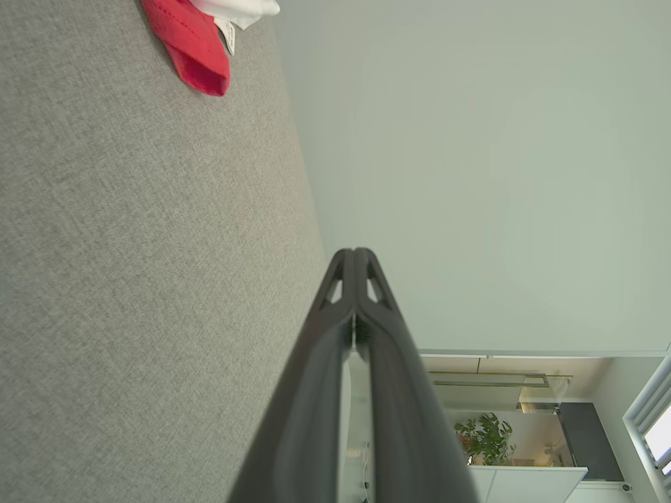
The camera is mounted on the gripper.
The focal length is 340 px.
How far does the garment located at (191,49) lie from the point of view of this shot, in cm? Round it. About 17 cm
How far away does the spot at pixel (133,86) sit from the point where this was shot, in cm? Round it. About 15 cm
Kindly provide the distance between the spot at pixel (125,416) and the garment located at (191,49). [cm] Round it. About 18 cm
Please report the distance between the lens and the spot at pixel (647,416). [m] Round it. About 2.50 m
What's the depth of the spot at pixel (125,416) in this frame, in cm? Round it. About 16 cm
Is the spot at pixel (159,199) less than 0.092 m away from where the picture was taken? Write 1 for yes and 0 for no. 0
